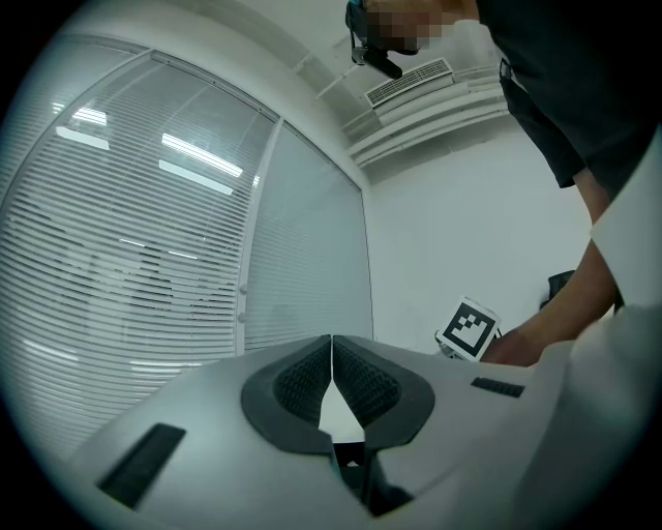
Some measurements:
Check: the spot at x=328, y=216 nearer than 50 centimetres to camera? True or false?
False.
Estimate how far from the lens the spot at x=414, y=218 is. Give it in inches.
~57.1 inches.
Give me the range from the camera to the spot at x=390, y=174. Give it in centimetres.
~175.2 centimetres.
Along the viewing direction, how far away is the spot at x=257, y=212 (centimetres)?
~66.6 centimetres.
